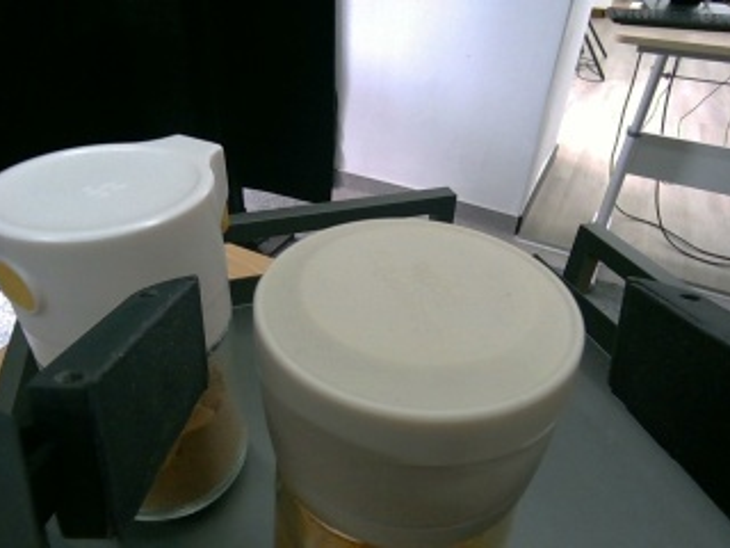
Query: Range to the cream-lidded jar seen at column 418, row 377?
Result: The camera is 5.7 cm from the cream-lidded jar seen at column 418, row 377.
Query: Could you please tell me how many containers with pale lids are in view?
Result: Two
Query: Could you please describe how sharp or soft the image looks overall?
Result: Slightly soft and grainy
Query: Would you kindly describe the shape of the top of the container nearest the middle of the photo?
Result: Its top is round and nearly flat, with a rounded rim.
